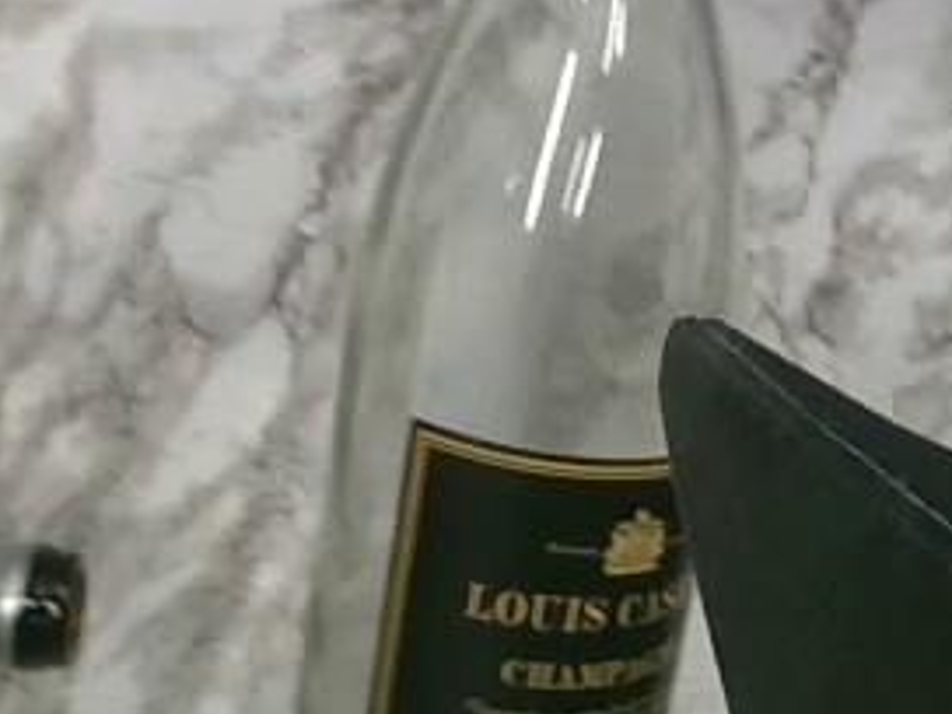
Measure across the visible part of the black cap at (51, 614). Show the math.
Physical span ≈ 2.5 cm
Edge pixels: (39, 666), (66, 553)
Apparent span = sqrt((66 - 39)^2 + (666 - 553)^2) = 116 px
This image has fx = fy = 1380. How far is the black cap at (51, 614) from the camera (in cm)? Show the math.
Depth = focal length * physical span / apparent span = 1380 * 2.5 / 116 = 29.7 cm
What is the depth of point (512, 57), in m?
0.275
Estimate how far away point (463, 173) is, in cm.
27.7
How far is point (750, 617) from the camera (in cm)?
12.1
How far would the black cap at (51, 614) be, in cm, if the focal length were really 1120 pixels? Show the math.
Depth = focal length * physical span / apparent span = 1120 * 2.5 / 116 = 24.1 cm
